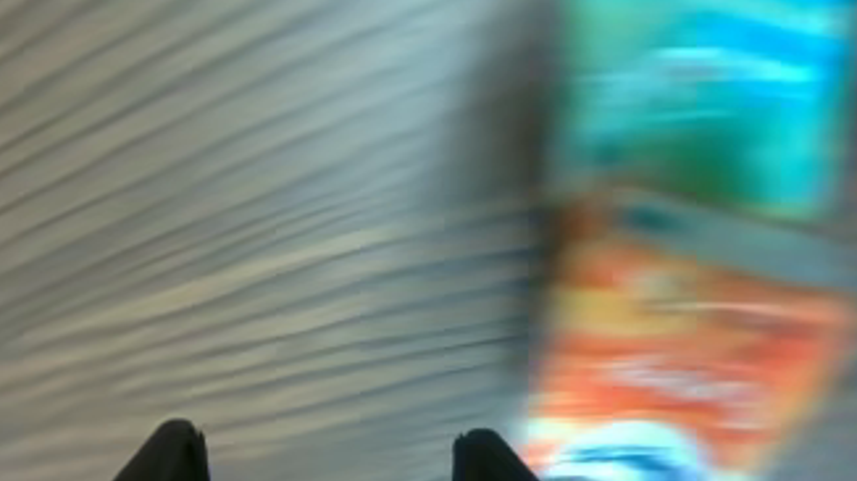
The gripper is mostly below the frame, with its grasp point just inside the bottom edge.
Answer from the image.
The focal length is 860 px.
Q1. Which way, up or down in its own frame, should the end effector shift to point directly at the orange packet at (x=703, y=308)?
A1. down

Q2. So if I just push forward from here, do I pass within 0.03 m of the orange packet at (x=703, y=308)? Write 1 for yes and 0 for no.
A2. 0

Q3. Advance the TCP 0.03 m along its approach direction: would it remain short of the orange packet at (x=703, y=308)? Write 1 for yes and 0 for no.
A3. 1

